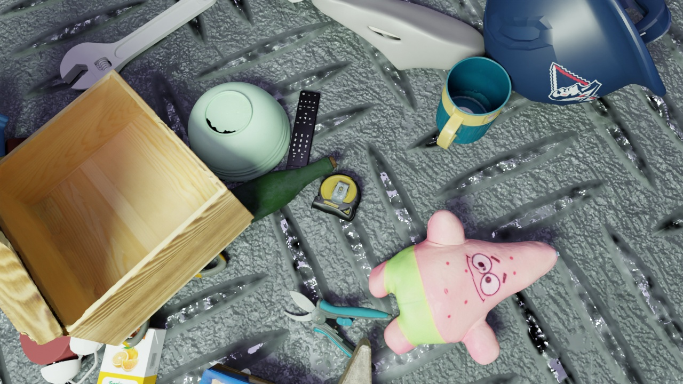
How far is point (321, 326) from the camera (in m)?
0.620
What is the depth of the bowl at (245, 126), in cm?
69.4
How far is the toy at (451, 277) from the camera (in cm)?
60.7
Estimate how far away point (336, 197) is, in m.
0.663
